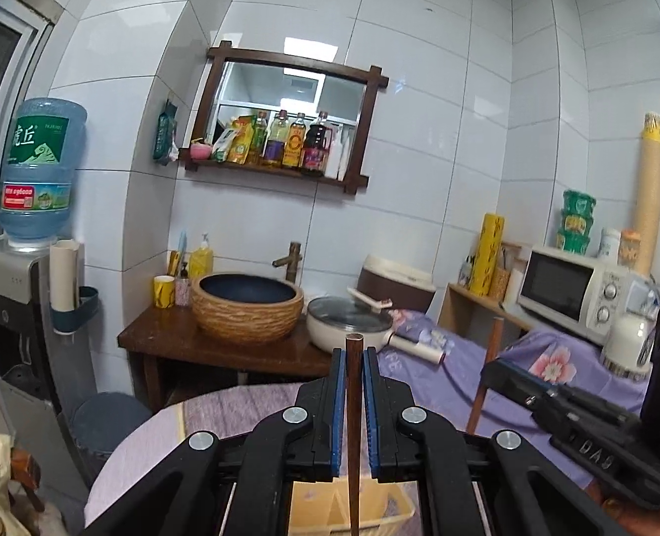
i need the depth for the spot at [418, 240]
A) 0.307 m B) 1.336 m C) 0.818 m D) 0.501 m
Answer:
B)
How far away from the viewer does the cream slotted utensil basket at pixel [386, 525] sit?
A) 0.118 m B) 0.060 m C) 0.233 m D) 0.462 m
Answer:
C)
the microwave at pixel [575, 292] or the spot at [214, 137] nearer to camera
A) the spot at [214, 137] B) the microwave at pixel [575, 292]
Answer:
B)
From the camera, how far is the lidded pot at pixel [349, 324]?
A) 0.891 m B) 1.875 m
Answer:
A)
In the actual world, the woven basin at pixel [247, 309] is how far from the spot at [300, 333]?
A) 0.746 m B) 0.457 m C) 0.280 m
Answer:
C)
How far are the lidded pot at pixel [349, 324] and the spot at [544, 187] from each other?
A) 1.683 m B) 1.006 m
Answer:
B)
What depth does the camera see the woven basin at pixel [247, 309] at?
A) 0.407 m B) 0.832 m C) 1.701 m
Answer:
B)
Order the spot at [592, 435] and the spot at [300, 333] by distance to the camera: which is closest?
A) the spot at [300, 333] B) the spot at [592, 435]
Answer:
B)
